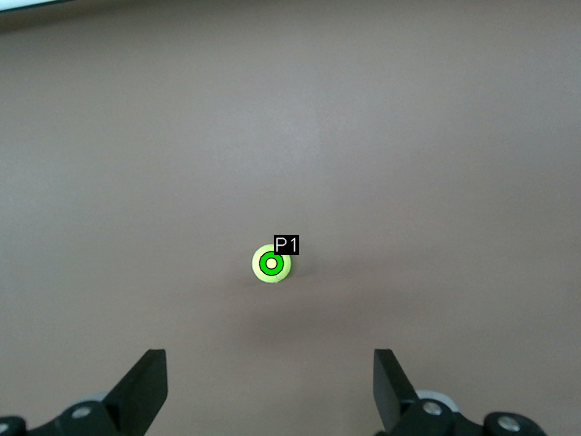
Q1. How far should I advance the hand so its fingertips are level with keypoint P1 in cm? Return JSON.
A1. {"estimate_cm": 41.5}

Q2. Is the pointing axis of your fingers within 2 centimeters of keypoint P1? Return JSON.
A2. {"estimate": false}

